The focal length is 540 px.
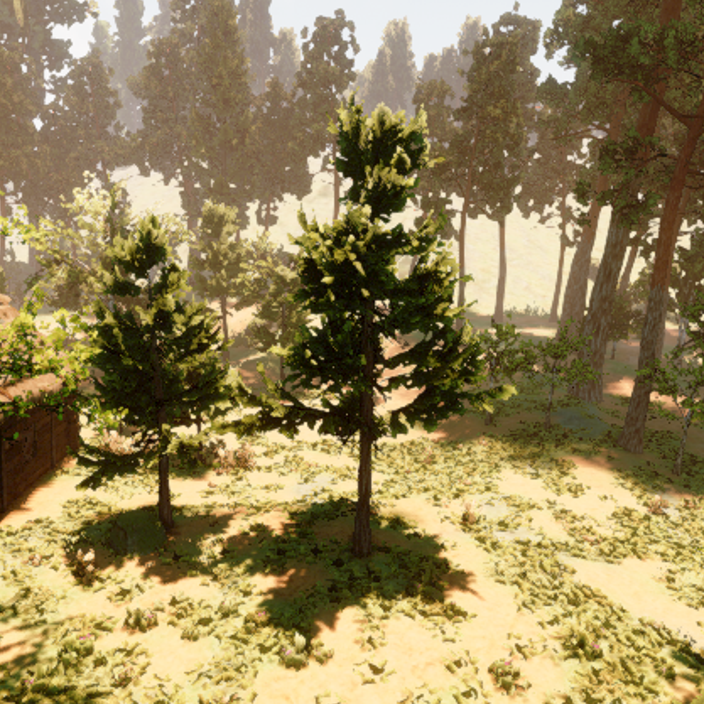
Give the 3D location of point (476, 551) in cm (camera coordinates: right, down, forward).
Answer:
(348, 562, 1514)

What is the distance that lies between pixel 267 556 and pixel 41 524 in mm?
7378

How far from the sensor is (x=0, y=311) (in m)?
20.2

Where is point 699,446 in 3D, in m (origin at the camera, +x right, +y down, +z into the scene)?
(17.17, 4.74, 27.25)

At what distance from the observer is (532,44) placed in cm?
5522

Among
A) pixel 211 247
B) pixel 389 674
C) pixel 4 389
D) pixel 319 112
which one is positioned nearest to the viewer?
pixel 389 674

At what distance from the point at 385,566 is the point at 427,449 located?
12.5m

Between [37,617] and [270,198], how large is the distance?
195 feet

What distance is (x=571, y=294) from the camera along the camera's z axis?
4858 centimetres

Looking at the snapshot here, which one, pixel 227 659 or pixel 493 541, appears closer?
pixel 227 659

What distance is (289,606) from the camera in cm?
1267

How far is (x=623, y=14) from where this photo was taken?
3740 centimetres

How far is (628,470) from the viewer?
75.4 feet

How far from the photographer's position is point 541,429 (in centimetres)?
2748

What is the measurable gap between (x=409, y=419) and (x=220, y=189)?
180 feet

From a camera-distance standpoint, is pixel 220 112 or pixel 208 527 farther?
pixel 220 112

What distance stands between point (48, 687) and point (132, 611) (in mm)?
2236

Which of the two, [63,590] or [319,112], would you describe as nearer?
[63,590]

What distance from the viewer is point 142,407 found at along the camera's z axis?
48.8 feet

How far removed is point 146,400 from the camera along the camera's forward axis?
52.5ft

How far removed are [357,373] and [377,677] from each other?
245 inches

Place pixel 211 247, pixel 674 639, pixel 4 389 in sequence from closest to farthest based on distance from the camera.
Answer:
1. pixel 674 639
2. pixel 4 389
3. pixel 211 247

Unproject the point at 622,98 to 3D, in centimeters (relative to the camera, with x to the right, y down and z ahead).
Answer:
(2045, -1917, 4239)
